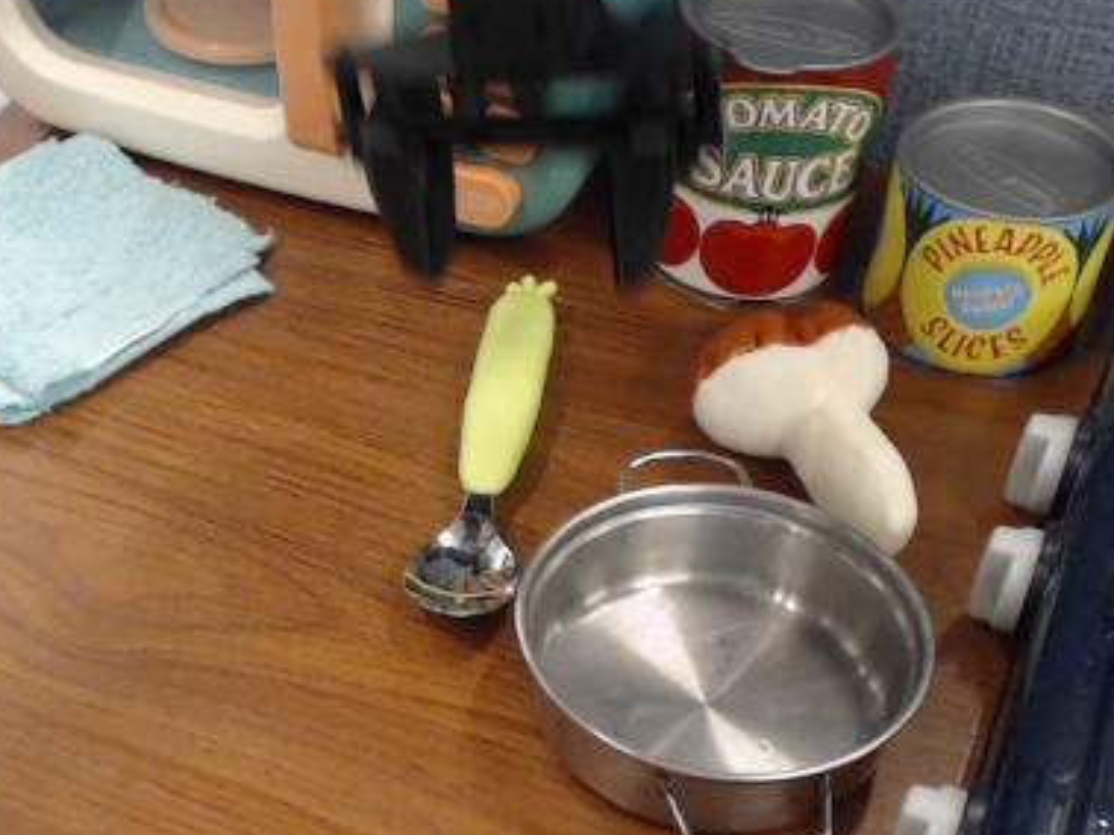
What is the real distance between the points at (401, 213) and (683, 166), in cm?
7.6
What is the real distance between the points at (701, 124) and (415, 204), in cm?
7.7
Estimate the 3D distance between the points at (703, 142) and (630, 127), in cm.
1.9
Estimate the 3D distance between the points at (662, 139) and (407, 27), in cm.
7.4
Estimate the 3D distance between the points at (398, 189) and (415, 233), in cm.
1.6
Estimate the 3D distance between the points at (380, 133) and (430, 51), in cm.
2.4
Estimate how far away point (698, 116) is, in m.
0.448
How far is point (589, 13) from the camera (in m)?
0.453
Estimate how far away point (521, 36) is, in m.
0.431
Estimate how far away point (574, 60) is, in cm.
44.0
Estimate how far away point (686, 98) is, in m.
0.443
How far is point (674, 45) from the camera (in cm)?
43.8
